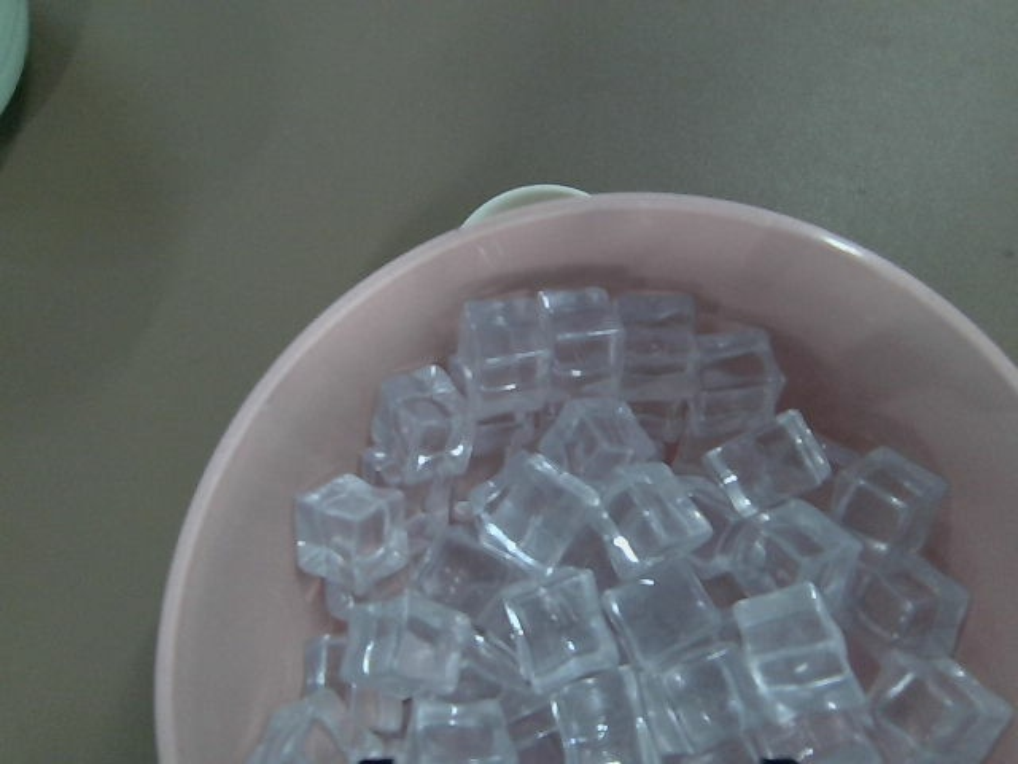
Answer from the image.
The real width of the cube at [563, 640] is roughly 24 mm.
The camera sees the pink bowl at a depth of 176 mm.
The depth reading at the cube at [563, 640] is 185 mm.
